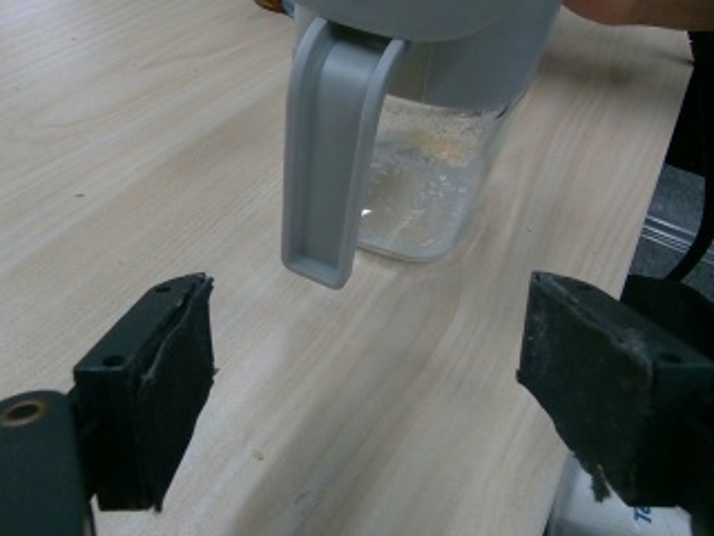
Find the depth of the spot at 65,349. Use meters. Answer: 0.152 meters
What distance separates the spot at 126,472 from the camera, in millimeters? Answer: 67 millimeters
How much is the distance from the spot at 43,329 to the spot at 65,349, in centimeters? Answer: 1.2 centimeters
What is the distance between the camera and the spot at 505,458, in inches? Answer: 5.7 inches
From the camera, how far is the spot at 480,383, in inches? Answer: 6.3 inches
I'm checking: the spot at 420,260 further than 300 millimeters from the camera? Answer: No
